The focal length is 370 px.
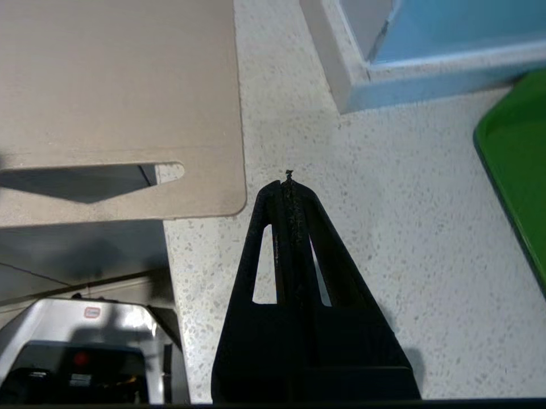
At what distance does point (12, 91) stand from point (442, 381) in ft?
1.401

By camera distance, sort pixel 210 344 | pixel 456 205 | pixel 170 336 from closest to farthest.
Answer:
pixel 210 344 → pixel 456 205 → pixel 170 336

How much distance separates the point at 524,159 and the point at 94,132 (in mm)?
386

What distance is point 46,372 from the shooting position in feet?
2.405

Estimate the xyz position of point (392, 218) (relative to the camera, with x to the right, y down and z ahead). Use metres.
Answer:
(0.099, 0.012, 0.313)

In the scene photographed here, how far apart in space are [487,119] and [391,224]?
5.36 inches

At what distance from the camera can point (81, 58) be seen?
1.083 ft

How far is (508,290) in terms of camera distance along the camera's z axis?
30.2 centimetres

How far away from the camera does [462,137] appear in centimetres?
34.8

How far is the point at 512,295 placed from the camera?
0.301 m

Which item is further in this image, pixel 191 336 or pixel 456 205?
pixel 456 205

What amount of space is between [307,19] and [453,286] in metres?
0.283

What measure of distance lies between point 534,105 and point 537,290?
169 millimetres

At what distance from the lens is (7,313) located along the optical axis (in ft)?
3.526

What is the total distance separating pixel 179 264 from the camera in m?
0.280

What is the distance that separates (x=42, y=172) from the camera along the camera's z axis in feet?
0.965

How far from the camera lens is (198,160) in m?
0.306

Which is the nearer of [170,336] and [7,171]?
[7,171]

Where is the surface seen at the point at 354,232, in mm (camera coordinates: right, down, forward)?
(65, 23, 304)

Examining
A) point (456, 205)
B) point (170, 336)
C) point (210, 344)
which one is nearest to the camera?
point (210, 344)

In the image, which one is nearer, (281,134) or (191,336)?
(191,336)

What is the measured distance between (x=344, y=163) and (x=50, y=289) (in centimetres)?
101.6

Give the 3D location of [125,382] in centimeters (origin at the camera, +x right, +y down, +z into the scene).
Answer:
(-30.7, 37.0, 73.7)
